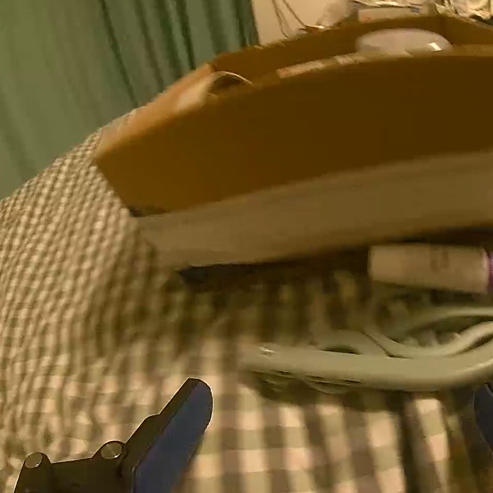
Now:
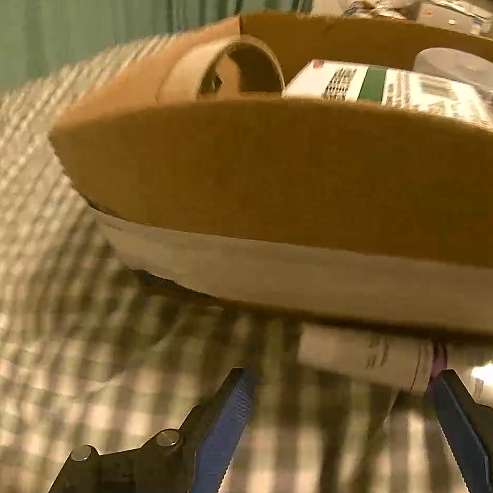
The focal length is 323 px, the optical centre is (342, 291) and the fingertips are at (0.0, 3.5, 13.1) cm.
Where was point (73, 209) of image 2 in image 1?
[109, 256]
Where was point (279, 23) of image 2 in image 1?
[243, 56]
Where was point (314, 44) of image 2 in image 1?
[275, 61]
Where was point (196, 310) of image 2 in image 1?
[242, 292]
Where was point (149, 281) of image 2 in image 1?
[195, 280]
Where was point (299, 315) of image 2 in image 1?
[334, 256]
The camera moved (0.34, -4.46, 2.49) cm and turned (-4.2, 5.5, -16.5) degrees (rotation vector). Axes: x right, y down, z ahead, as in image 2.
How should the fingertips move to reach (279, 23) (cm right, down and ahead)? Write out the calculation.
In image 1: (243, 56)
Lens distortion: too large to triangulate
Estimated depth ≈ 16.3 cm
Right of the camera ≈ -4.4 cm
Down from the camera ≈ -18.7 cm
From the fingertips = (right, down, depth) - fingertips = (-4.4, -18.7, 16.3) - (0.0, 3.5, 13.1) = (-4.4, -22.2, 3.2) cm
Between the fingers? no
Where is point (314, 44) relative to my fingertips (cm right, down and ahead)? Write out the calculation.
In image 1: (275, 61)
Lens distortion: too large to triangulate
Estimated depth ≈ 17.4 cm
Right of the camera ≈ -1.9 cm
Down from the camera ≈ -17.1 cm
From the fingertips = (right, down, depth) - fingertips = (-1.9, -17.1, 17.4) - (0.0, 3.5, 13.1) = (-1.9, -20.6, 4.3) cm
Between the fingers? no
